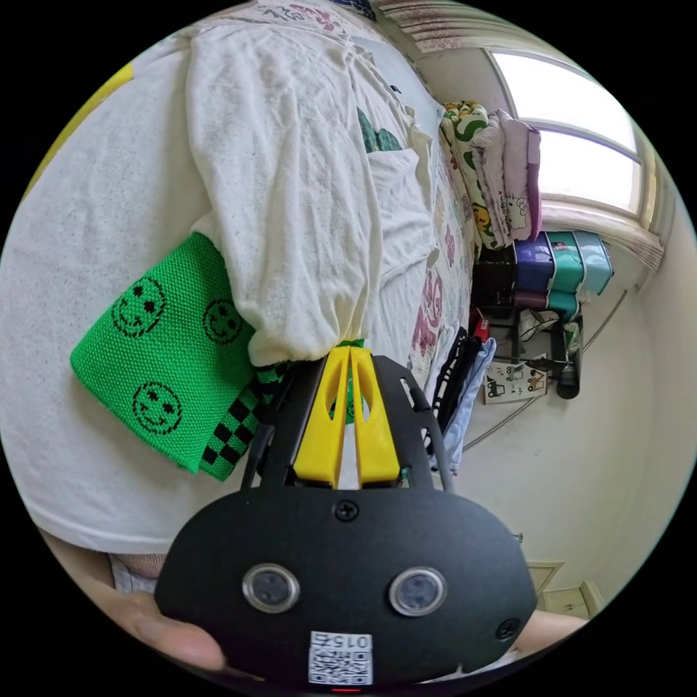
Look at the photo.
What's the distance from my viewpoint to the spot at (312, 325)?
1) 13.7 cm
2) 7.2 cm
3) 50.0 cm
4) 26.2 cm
1) 13.7 cm

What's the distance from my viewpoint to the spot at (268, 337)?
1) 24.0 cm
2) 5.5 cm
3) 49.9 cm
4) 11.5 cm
4) 11.5 cm

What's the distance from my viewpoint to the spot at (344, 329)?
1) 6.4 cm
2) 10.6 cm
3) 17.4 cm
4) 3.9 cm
3) 17.4 cm

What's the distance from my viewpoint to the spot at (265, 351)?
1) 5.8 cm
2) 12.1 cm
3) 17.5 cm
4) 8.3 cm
2) 12.1 cm

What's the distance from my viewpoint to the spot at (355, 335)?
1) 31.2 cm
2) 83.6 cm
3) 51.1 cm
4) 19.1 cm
4) 19.1 cm

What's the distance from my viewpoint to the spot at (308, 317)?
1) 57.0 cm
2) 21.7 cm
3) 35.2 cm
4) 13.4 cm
4) 13.4 cm

